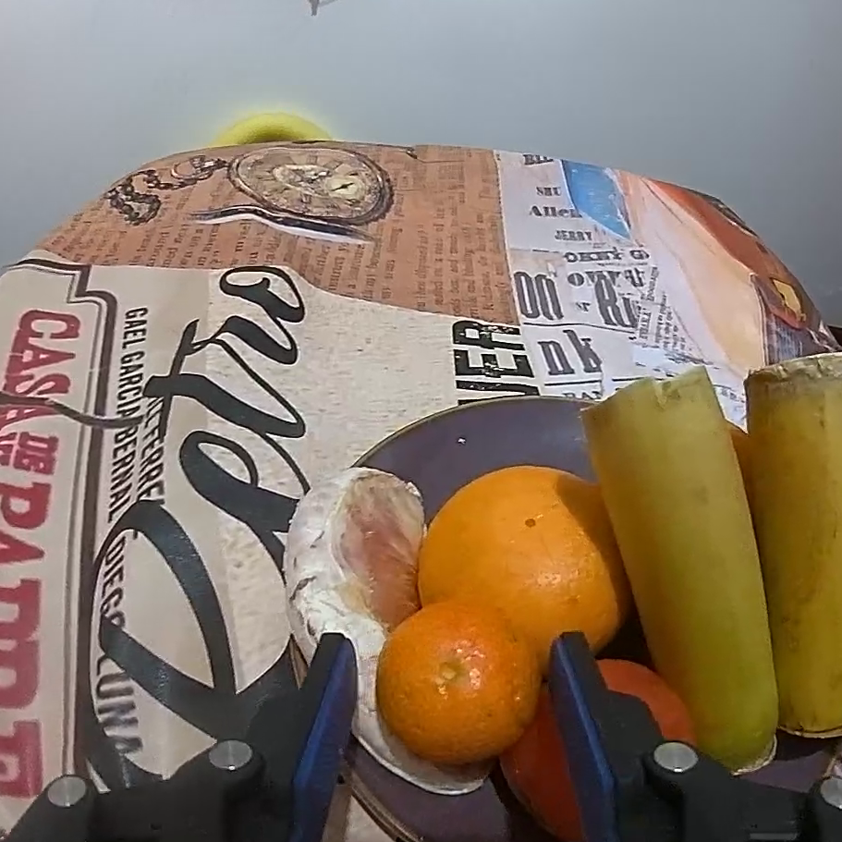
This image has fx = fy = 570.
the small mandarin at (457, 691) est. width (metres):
0.04
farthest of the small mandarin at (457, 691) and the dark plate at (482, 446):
dark plate
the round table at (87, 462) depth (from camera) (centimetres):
20
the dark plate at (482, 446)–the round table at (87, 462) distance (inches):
7
